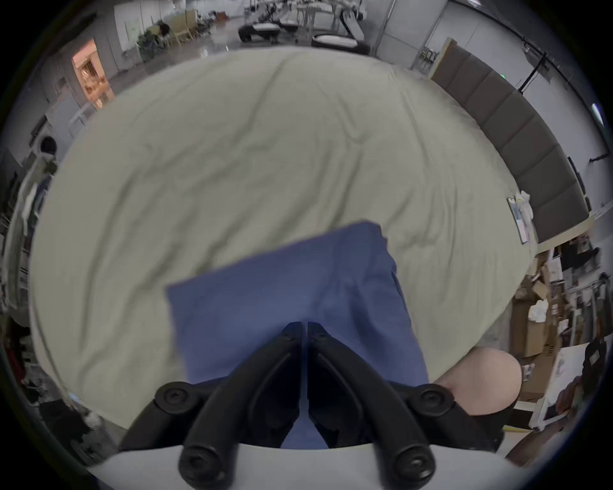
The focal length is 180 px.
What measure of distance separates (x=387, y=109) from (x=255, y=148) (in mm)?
307

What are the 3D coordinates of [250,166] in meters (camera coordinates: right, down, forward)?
(-0.068, -0.096, 0.198)

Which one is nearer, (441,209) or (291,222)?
(291,222)

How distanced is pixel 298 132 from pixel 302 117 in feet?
0.141

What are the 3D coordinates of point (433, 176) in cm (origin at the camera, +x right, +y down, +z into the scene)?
(21.9, -11.9, 25.0)

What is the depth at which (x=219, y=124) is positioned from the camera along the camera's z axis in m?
0.217

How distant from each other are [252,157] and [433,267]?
271 millimetres

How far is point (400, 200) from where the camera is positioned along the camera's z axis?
217 mm

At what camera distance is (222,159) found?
0.197 meters

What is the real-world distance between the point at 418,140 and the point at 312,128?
0.222 metres

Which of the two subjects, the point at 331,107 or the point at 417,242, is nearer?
the point at 417,242

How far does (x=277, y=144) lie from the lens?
215 mm

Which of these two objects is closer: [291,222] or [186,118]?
[291,222]

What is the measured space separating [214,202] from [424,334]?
289 millimetres

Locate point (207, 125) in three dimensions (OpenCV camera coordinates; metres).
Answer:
(-0.155, -0.187, 0.214)

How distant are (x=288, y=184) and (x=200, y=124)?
0.192 meters

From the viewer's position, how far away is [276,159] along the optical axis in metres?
0.206

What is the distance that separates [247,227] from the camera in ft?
0.575

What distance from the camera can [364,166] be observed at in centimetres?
22.4

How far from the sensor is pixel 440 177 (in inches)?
10.01

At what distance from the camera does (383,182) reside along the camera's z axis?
221 millimetres
